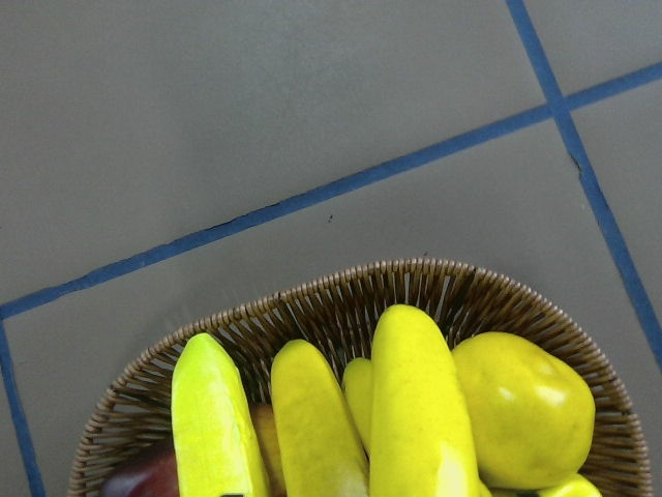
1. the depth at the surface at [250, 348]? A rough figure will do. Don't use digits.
Twenty-eight centimetres.
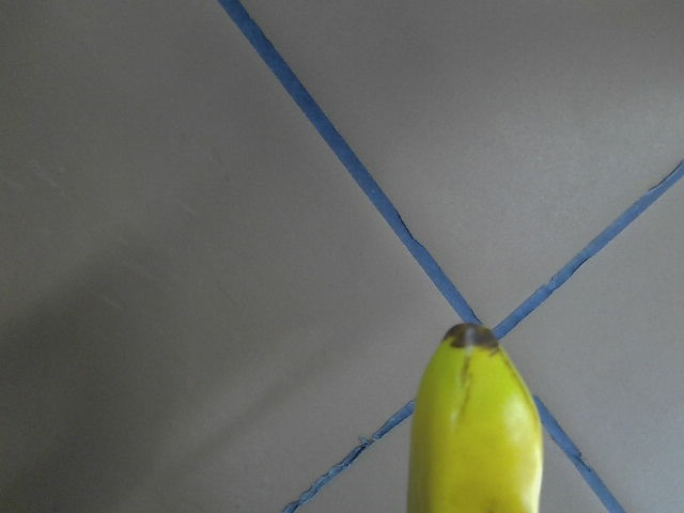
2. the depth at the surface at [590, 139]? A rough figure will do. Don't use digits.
Thirty-four centimetres.
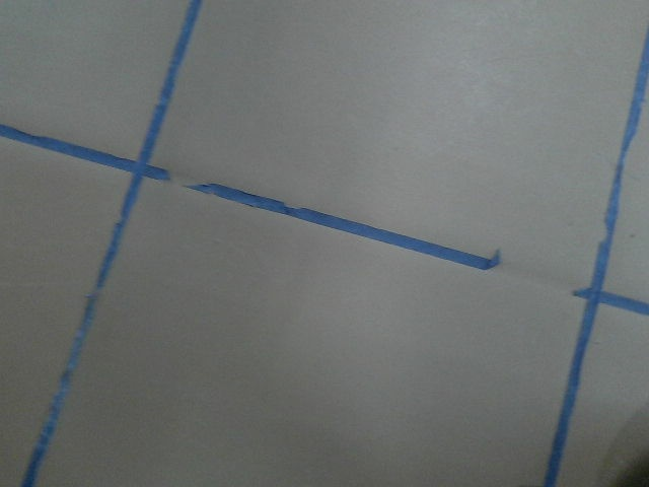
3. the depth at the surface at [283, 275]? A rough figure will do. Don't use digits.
Thirty-nine centimetres.
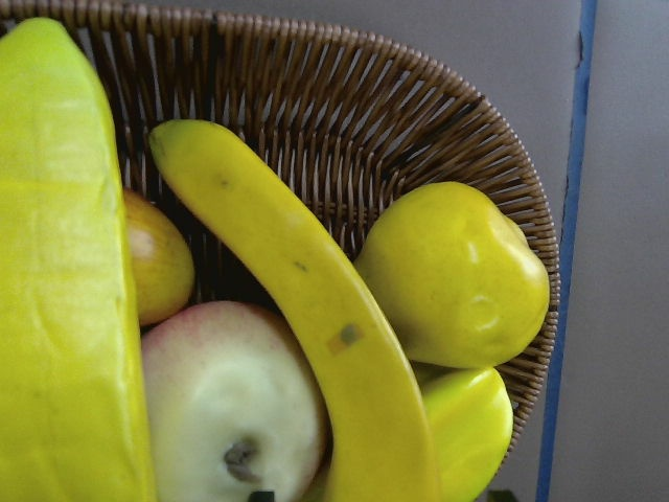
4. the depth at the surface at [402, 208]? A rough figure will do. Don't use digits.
Nineteen centimetres.
